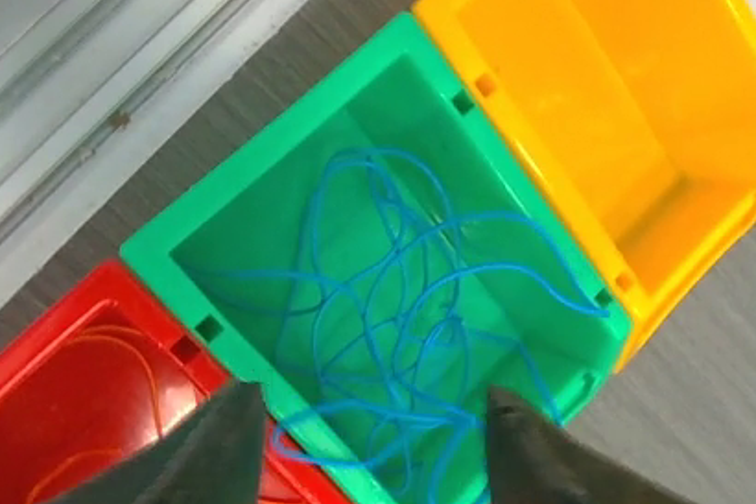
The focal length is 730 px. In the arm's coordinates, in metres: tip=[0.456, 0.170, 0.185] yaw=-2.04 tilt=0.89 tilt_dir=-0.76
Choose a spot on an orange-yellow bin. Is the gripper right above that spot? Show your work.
Orange-yellow bin: at (602, 34)
Going straight down, the gripper lands at: (285, 362)
Offset right in the picture ≈ 0.163 m
Offset up in the picture ≈ 0.142 m
Picture right, in the arm's axes = (cos(yaw), sin(yaw)) = (cos(-2.04), sin(-2.04)) = (-0.452, -0.892)
Picture up, in the arm's axes = (-sin(yaw), cos(yaw)) = (0.892, -0.452)
Move = offset right * picture right + offset up * picture up = 0.163 * (-0.452, -0.892) + 0.142 * (0.892, -0.452) = (0.053, -0.210) m
Target = tip + move = (0.456, 0.170) + (0.053, -0.210) = (0.509, -0.040) m
Distance to move = sqrt(0.053^2 + (-0.210)^2) = 0.217 m
Lined up (within 0.02 m)? 0.217 >= 0.02, so no
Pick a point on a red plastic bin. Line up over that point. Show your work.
Red plastic bin: at (61, 407)
Going straight down, the gripper lands at: (285, 362)
Offset right in the picture ≈ -0.071 m
Offset up in the picture ≈ -0.022 m
Picture right, in the arm's axes = (cos(yaw), sin(yaw)) = (cos(-2.04), sin(-2.04)) = (-0.452, -0.892)
Picture up, in the arm's axes = (-sin(yaw), cos(yaw)) = (0.892, -0.452)
Move = offset right * picture right + offset up * picture up = -0.071 * (-0.452, -0.892) + (-0.022) * (0.892, -0.452) = (0.012, 0.073) m
Target = tip + move = (0.456, 0.170) + (0.012, 0.073) = (0.468, 0.243) m
Distance to move = sqrt(0.012^2 + 0.073^2) = 0.074 m
Already lined up (within 0.02 m)? 0.074 >= 0.02, so no
